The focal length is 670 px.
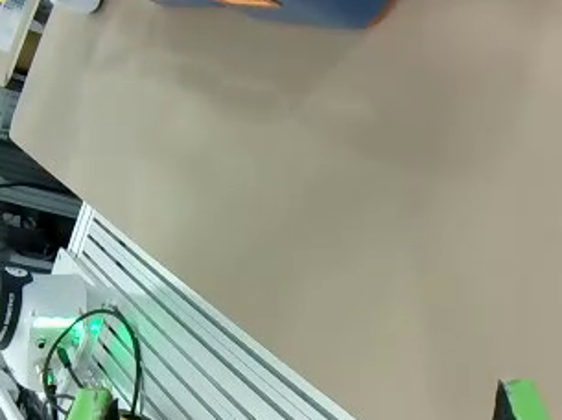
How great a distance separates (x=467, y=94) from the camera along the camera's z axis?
39.4 cm

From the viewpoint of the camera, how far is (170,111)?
66.2 cm

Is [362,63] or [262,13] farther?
[262,13]

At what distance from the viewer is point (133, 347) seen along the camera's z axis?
90.1 centimetres

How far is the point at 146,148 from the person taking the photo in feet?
2.229

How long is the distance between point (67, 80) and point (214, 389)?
18.97 inches

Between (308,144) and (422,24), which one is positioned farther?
(308,144)

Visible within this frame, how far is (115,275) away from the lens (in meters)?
0.983

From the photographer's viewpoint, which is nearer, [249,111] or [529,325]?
[529,325]

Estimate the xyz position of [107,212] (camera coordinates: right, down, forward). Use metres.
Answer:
(-0.188, 0.002, 0.713)

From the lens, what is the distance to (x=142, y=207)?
657 mm

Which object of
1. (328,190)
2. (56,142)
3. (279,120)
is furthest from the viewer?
(56,142)

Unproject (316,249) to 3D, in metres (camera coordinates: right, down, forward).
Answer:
(0.024, 0.027, 0.463)

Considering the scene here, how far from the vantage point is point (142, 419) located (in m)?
0.840

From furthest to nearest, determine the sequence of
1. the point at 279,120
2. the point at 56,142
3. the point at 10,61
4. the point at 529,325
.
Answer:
the point at 10,61
the point at 56,142
the point at 279,120
the point at 529,325

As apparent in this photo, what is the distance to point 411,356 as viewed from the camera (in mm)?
382

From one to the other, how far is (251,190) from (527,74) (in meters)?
0.243

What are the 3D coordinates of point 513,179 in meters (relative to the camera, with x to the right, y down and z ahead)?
(0.129, -0.017, 0.358)

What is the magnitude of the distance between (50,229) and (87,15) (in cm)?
184.1

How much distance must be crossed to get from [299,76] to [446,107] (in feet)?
0.499

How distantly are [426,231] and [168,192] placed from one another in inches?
11.93

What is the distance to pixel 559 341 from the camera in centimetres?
31.6

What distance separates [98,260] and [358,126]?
0.690 m
